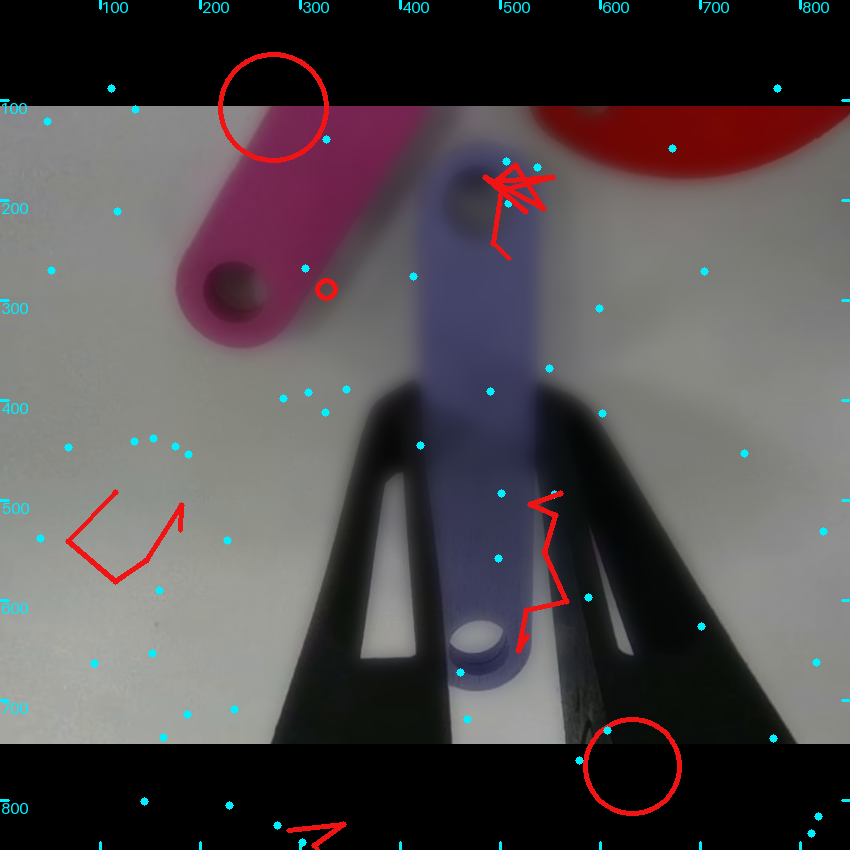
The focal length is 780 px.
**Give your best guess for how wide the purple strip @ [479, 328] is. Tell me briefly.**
Around 0.7 inches, I'd say.

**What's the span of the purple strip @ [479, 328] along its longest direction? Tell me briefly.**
Estimated 3.4 inches.

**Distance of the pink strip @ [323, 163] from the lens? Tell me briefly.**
The pink strip @ [323, 163] sits about 4.3 inches away.

